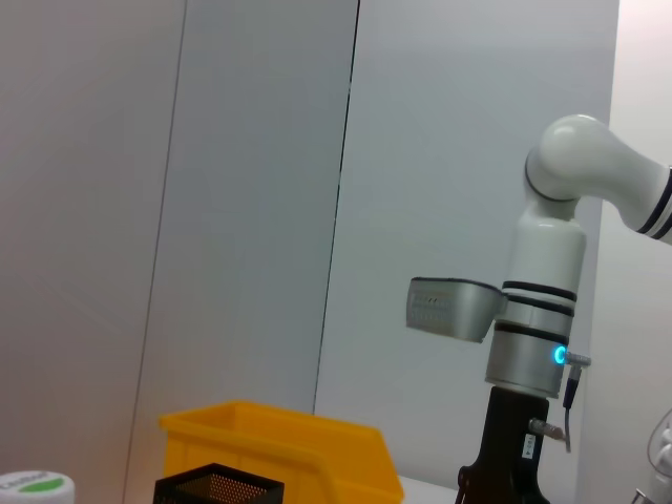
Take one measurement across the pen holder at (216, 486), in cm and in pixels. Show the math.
Actual size ≈ 9.7 cm
Edge pixels: (155, 483), (282, 483)
Apparent size = 282 − 155 = 127 px
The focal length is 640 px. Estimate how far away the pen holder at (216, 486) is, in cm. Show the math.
Distance = focal length × actual size ÷ apparent size = 640 × 9.7 ÷ 127 = 48.9 cm
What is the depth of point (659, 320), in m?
2.285
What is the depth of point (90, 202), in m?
0.603
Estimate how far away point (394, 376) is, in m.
0.989
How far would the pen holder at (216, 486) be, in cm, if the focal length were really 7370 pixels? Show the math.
Distance = focal length × actual size ÷ apparent size = 7370 × 9.7 ÷ 127 = 562.9 cm
